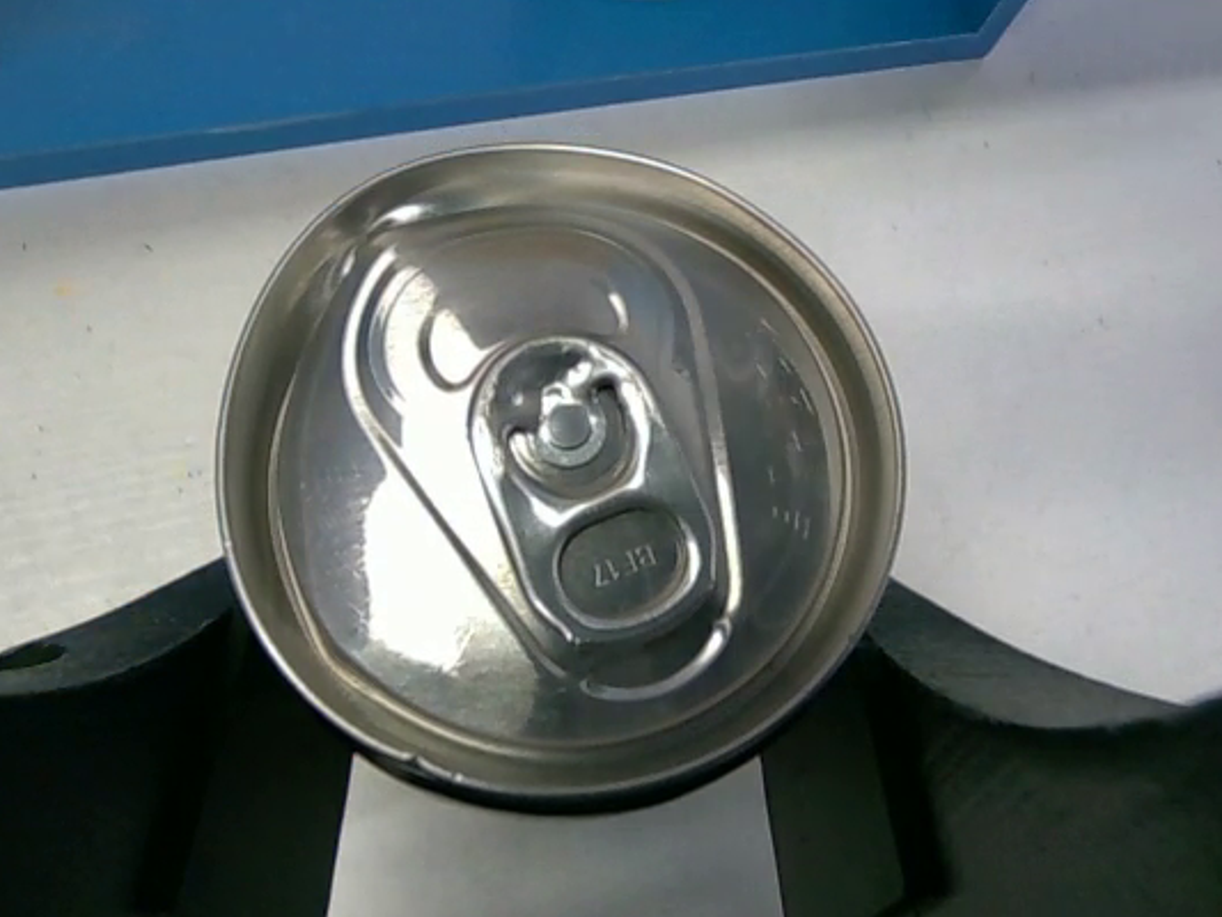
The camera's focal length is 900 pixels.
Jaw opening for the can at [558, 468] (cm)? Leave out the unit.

6.7

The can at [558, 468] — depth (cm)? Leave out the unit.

8.4

